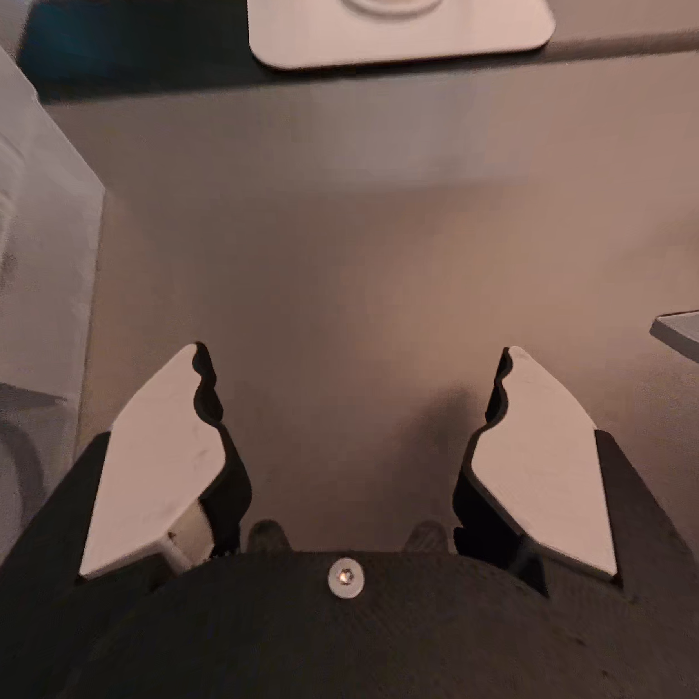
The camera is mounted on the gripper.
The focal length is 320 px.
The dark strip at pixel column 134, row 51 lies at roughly 23.8 centimeters from the camera.
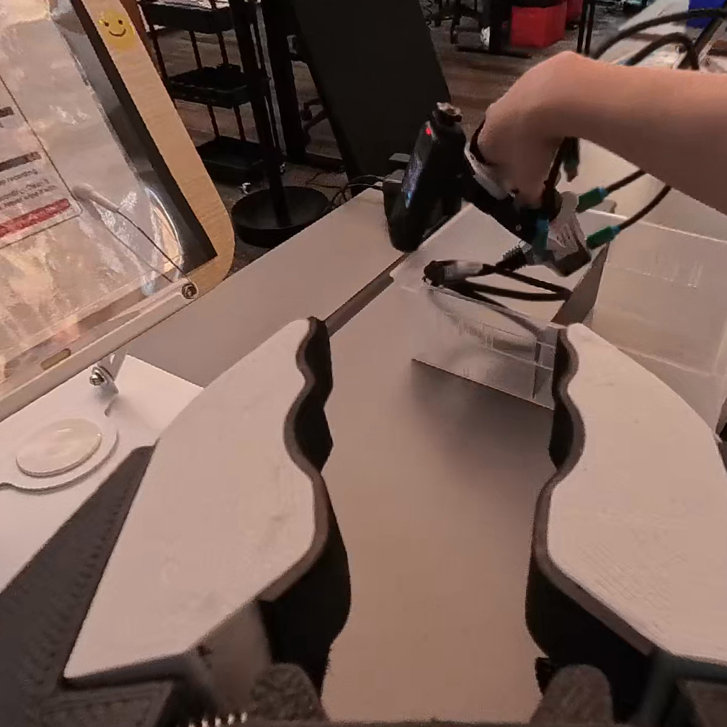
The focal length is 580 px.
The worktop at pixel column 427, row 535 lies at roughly 42.8 centimeters from the camera.
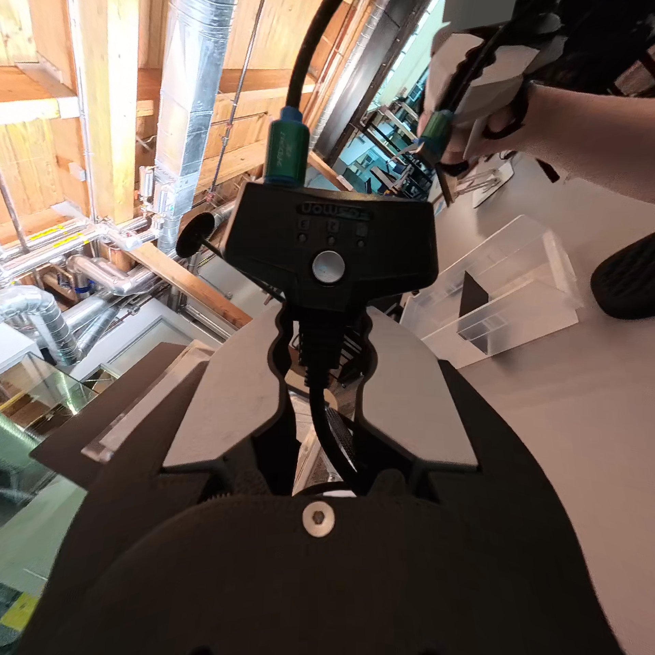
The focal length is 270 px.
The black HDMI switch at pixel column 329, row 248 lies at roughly 11.8 centimeters from the camera.
